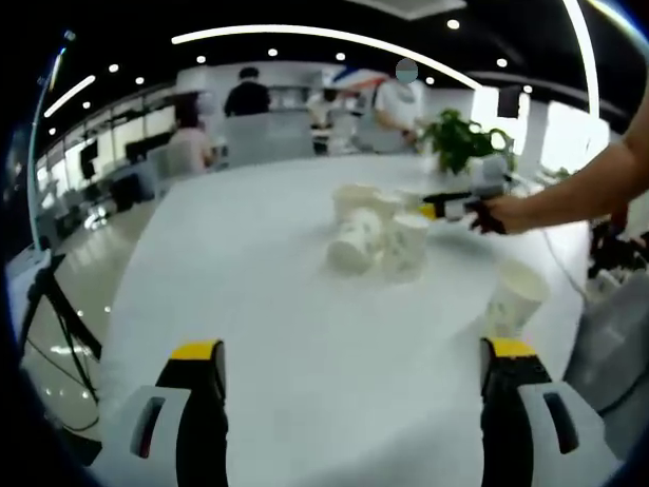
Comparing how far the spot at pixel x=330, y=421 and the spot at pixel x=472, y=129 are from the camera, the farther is the spot at pixel x=472, y=129.
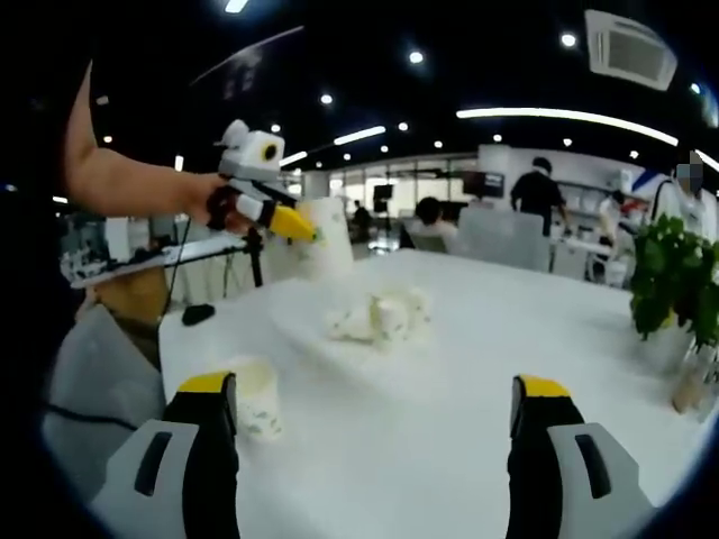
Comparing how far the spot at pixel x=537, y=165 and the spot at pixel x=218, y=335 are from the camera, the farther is the spot at pixel x=537, y=165.
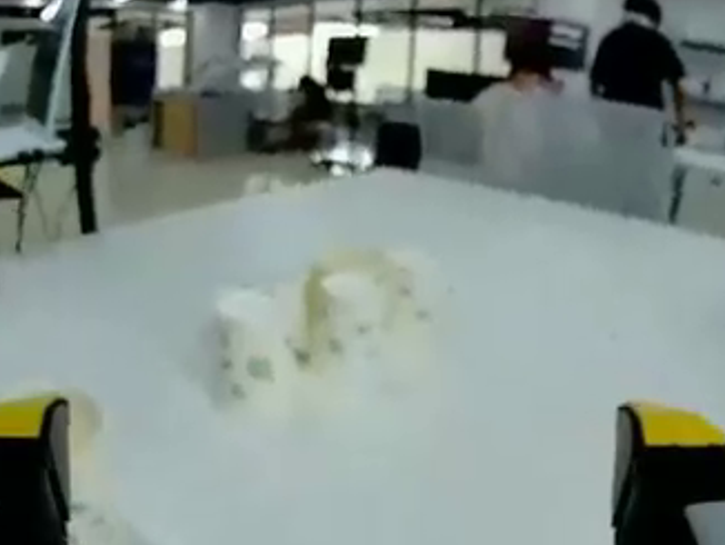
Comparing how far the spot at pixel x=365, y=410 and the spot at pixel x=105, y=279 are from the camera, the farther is the spot at pixel x=105, y=279.
